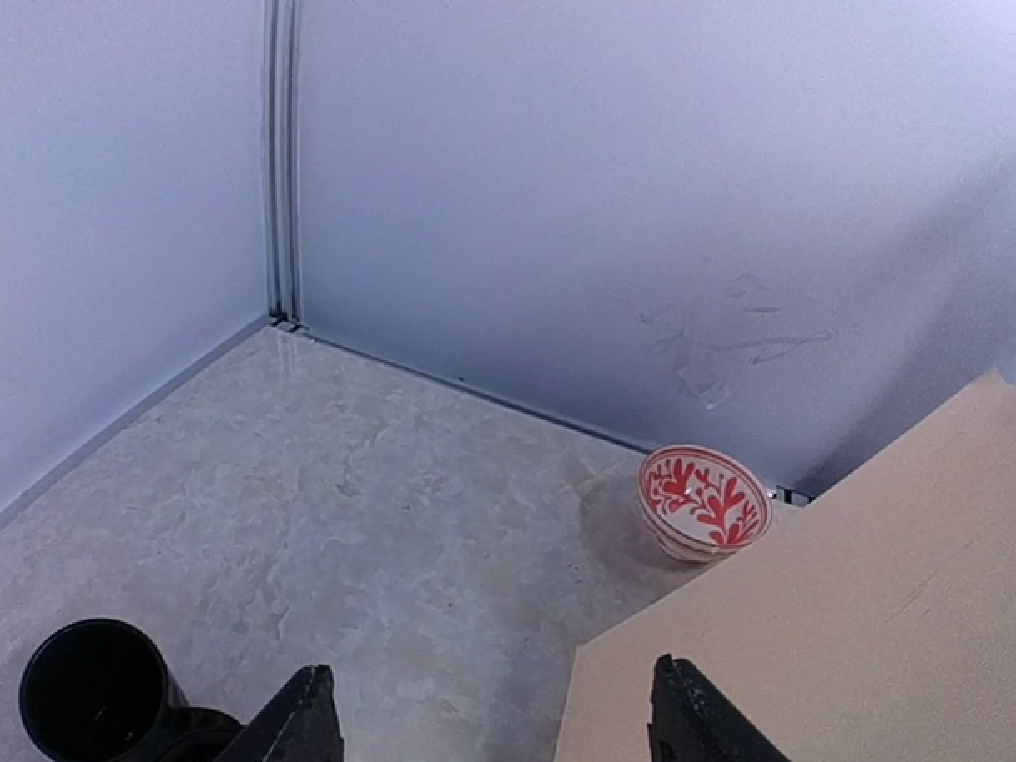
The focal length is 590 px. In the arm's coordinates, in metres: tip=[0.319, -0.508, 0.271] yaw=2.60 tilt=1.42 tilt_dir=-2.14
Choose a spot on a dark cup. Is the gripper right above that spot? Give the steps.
Dark cup: pixel (94, 701)
Spot straight below the gripper: below the picture
Error right in the picture ≈ -0.210 m
Error up in the picture ≈ 0.070 m
Picture right, in the arm's axes = (cos(yaw), sin(yaw)) = (cos(2.60), sin(2.60)) = (-0.857, 0.516)
Picture up, in the arm's axes = (-sin(yaw), cos(yaw)) = (-0.516, -0.857)
Move = error right · picture right + error up · picture up = -0.210 · (-0.857, 0.516) + 0.070 · (-0.516, -0.857) = (0.144, -0.168) m
New position = tip + move = (0.319, -0.508) + (0.144, -0.168) = (0.463, -0.676) m
Distance to move = √(0.144² + (-0.168)²) = 0.221 m
Lined up (within 0.02 m)? 0.221 ≥ 0.02, so no
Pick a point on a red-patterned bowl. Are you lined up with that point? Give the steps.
Red-patterned bowl: pixel (703, 501)
Spot straight below the gripper: below the picture
Error right in the picture ≈ 0.219 m
Error up in the picture ≈ 0.303 m
Picture right, in the arm's axes = (cos(yaw), sin(yaw)) = (cos(2.60), sin(2.60)) = (-0.857, 0.516)
Picture up, in the arm's axes = (-sin(yaw), cos(yaw)) = (-0.516, -0.857)
Move = error right · picture right + error up · picture up = 0.219 · (-0.857, 0.516) + 0.303 · (-0.516, -0.857) = (-0.344, -0.147) m
New position = tip + move = (0.319, -0.508) + (-0.344, -0.147) = (-0.025, -0.655) m
Distance to move = √((-0.344)² + (-0.147)²) = 0.374 m
Lined up (within 0.02 m)? 0.374 ≥ 0.02, so no
